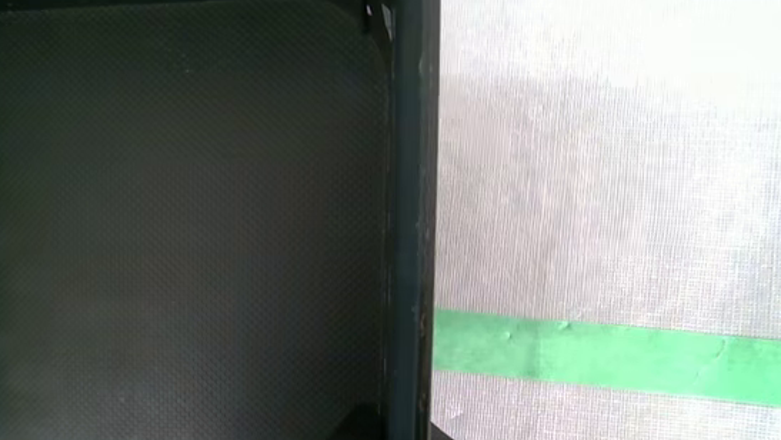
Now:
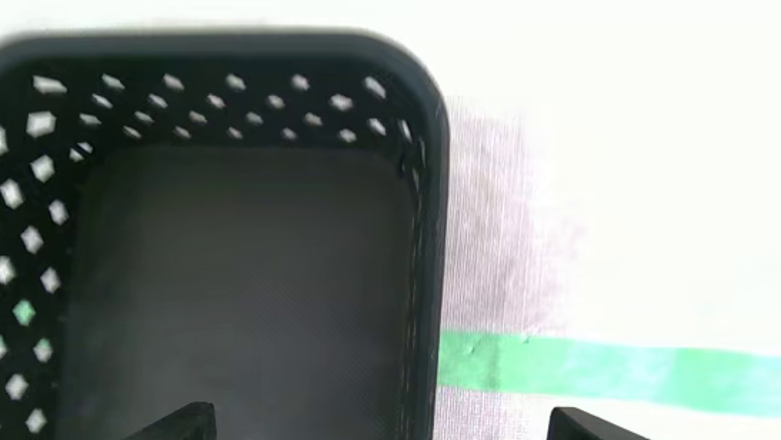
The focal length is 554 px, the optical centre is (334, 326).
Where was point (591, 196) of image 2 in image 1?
[641, 171]
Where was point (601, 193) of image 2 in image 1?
[651, 168]
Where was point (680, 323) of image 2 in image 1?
[735, 309]
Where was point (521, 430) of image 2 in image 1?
[562, 422]
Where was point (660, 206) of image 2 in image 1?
[715, 182]
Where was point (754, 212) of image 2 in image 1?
out of view
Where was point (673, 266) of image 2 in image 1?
[728, 247]
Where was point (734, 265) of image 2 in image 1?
out of view
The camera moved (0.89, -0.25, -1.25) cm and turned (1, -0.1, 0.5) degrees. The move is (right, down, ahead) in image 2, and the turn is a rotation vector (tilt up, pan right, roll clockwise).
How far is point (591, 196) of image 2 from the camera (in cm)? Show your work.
In image 1: (641, 171)
Lens distortion: small
With the camera's turn undone = (641, 171) rotated by (-1, 0.1, -0.5) degrees = (639, 179)
Shift in x = 639 − 591 = 48 px
Pixels from centre = 639 − 334 = 305 px
Depth = (focal length × move right − pixels from centre × move ahead) / shift = (554 × 0.89 − 305 × (-1.25)) / 48 = (493.06 − (-381.25)) / 48 = 874.31 / 48 = 18.2 cm
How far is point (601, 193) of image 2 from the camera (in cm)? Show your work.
In image 1: (651, 168)
Lens distortion: small
With the camera's turn undone = (651, 168) rotated by (-1, 0.1, -0.5) degrees = (649, 176)
Shift in x = 649 − 601 = 48 px
Pixels from centre = 649 − 334 = 315 px
Depth = (focal length × move right − pixels from centre × move ahead) / shift = (554 × 0.89 − 315 × (-1.25)) / 48 = (493.06 − (-393.75)) / 48 = 886.81 / 48 = 18.5 cm
